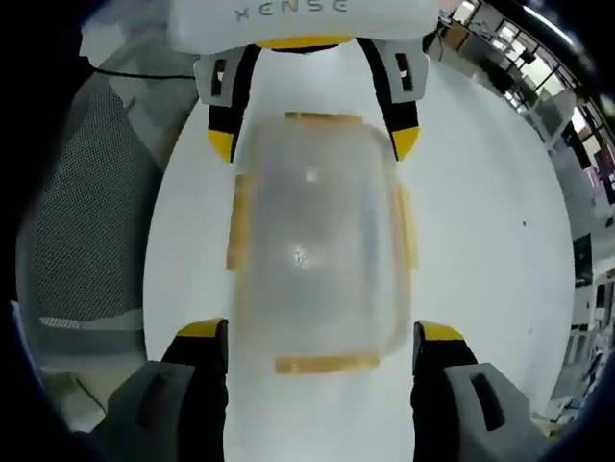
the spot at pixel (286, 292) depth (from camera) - 17.7 cm
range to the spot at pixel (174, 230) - 18.1 cm
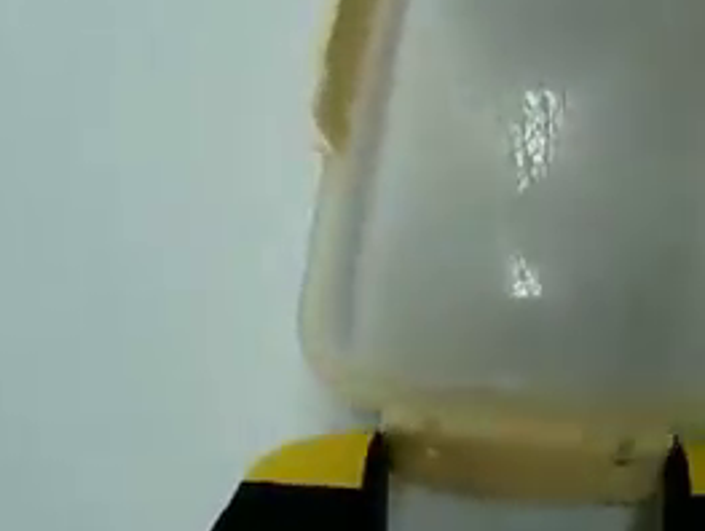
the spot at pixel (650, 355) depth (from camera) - 11.9 cm
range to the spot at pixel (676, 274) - 11.9 cm
